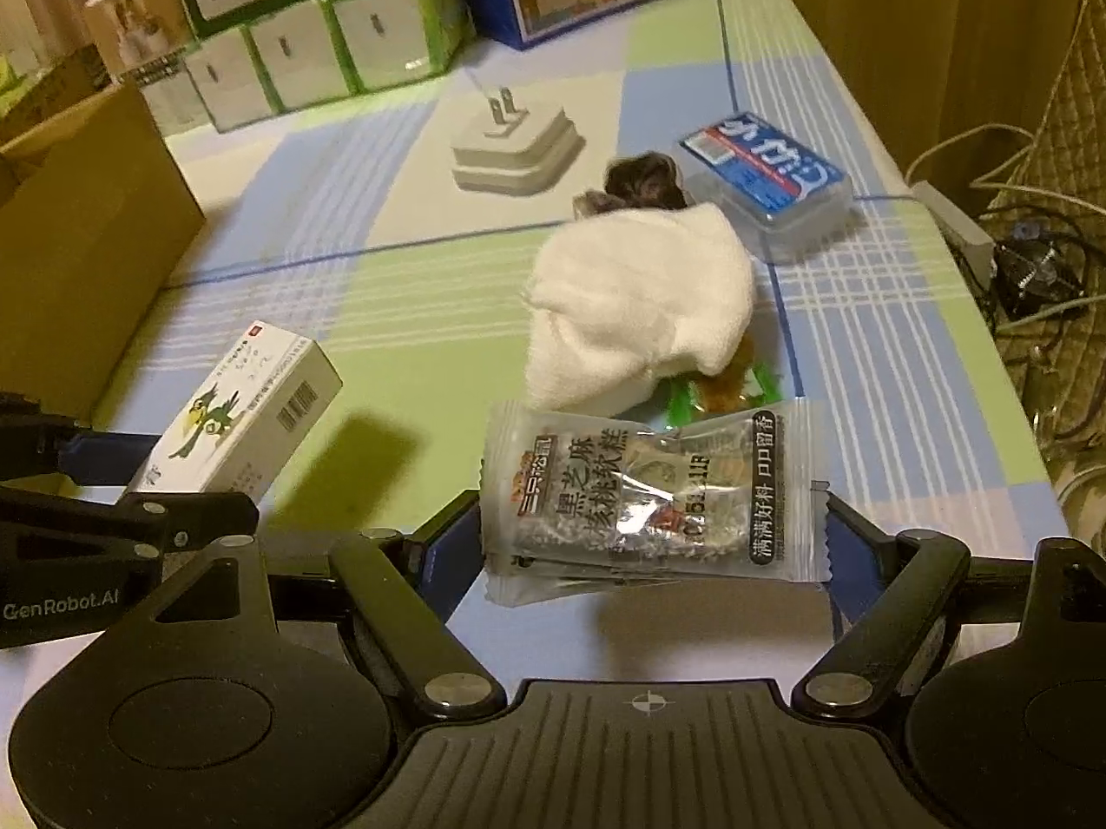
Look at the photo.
<question>check: width of the folded cloth at (x=641, y=301) < 63 millimetres? (yes/no)</question>
<answer>No.</answer>
<question>What is the true 3D distance from the ointment box at (x=238, y=415) to the folded cloth at (x=641, y=301)? Answer in millimetres. Use a full sentence.</question>
<answer>The ointment box at (x=238, y=415) and the folded cloth at (x=641, y=301) are 151 millimetres apart.</answer>
<question>Who is nearer to the camera, the snack packet at (x=650, y=493) or the ointment box at (x=238, y=415)? Use a full sentence.</question>
<answer>Between the snack packet at (x=650, y=493) and the ointment box at (x=238, y=415), the one more in the foreground is the snack packet.</answer>
<question>whats closer to the camera the tablecloth at (x=372, y=301) or the folded cloth at (x=641, y=301)
Use a full sentence.</question>
<answer>In the depth comparison of the tablecloth at (x=372, y=301) and the folded cloth at (x=641, y=301), the closer one is the folded cloth.</answer>
